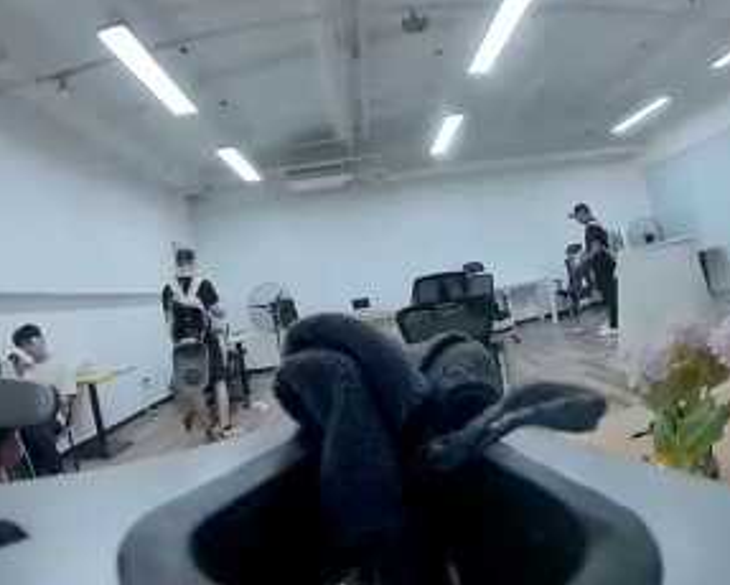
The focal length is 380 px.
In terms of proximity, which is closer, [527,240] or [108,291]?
[108,291]

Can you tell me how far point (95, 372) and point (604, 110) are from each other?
295.36 inches

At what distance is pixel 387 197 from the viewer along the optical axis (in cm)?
560.5

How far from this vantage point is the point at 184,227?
554.8 cm

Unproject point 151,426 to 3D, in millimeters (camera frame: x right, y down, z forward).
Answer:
(-2215, 1429, 3768)

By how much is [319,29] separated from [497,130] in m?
3.549

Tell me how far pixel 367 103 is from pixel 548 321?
4086 millimetres

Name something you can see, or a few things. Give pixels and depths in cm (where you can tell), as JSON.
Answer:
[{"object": "flowers", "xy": [693, 392], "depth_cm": 32.4}, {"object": "cloth", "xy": [375, 448]}]

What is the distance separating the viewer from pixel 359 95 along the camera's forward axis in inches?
161.37

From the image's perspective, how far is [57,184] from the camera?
303.1 centimetres

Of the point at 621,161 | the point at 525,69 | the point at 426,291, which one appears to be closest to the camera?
the point at 426,291

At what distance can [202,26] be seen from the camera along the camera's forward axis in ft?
8.211

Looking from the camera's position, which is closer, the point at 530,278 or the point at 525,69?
the point at 525,69

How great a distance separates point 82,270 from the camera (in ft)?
11.253

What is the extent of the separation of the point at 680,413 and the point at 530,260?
5657mm

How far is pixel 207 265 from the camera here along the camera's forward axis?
5.786 m

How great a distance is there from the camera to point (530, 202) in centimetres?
546.2

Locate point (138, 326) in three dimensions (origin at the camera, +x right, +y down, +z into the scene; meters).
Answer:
(-2.696, 0.467, 4.340)
